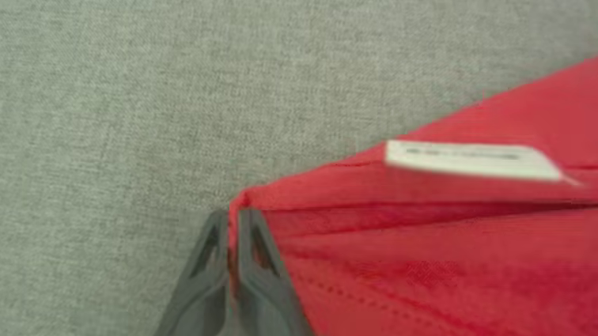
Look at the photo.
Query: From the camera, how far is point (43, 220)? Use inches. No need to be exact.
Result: 4 inches
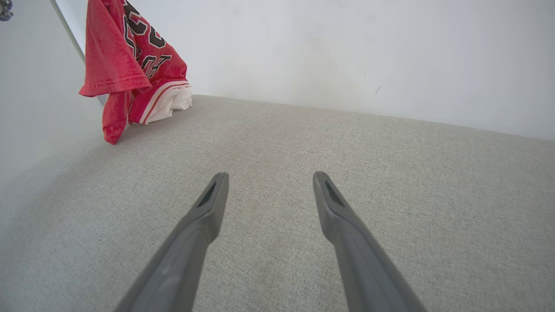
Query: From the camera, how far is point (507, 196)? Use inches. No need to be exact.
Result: 8 inches
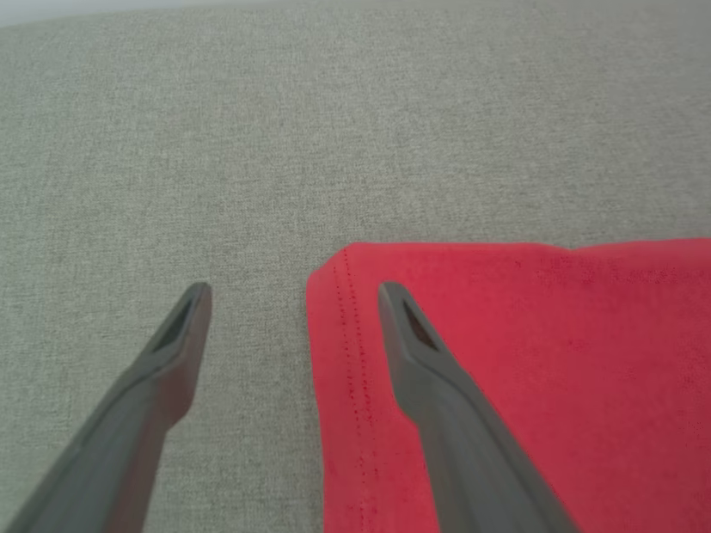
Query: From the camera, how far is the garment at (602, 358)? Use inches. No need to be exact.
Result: 6 inches
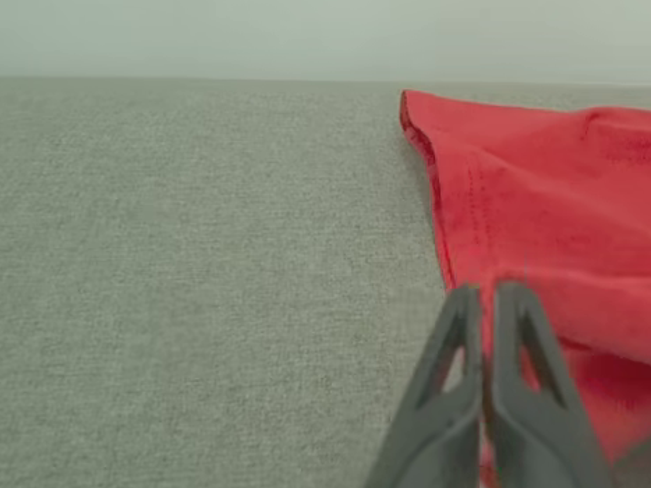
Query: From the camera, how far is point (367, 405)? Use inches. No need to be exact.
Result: 8 inches
